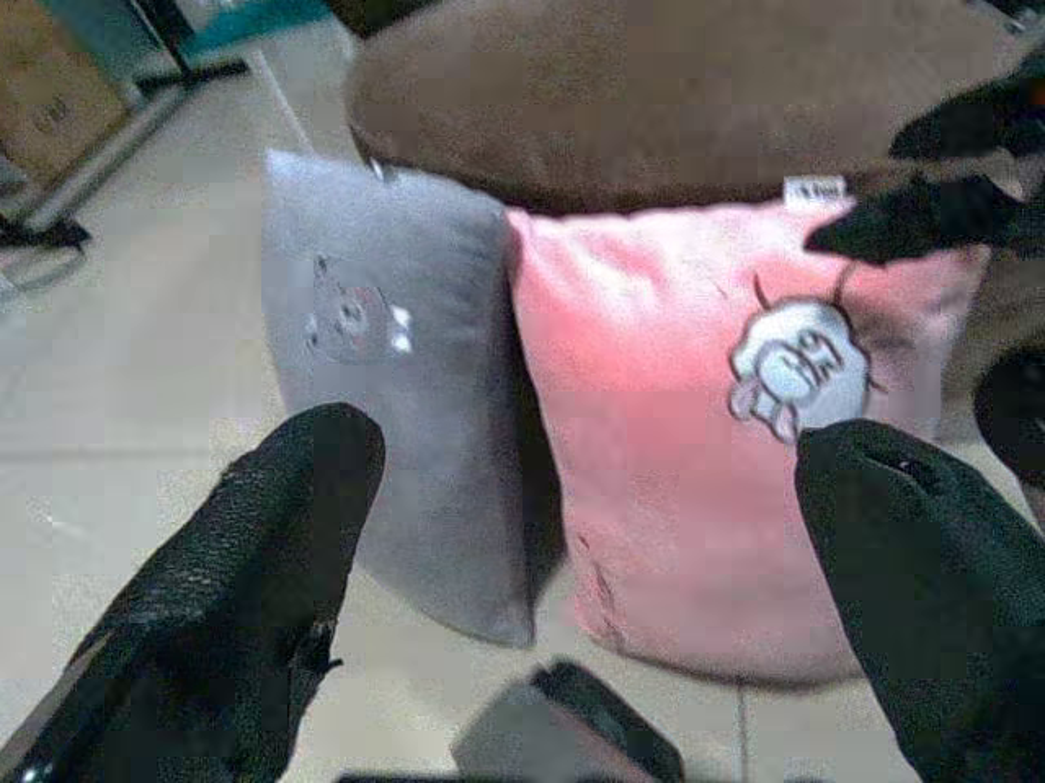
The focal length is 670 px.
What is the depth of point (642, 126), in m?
0.388
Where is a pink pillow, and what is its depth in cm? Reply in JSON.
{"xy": [688, 338], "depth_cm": 36.6}
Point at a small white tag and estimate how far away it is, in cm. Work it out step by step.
Pixel: (804, 191)
Edges: (784, 192), (844, 192)
Size in the image = 844 - 784 = 60 px
Actual size: about 3.0 cm
Distance = focal length * actual size / size in the image = 670 * 3.0 / 60 = 33.5 cm
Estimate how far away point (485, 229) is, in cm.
40.3
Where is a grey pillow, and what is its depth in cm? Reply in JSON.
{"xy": [382, 269], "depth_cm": 42.5}
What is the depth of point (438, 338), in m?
0.429
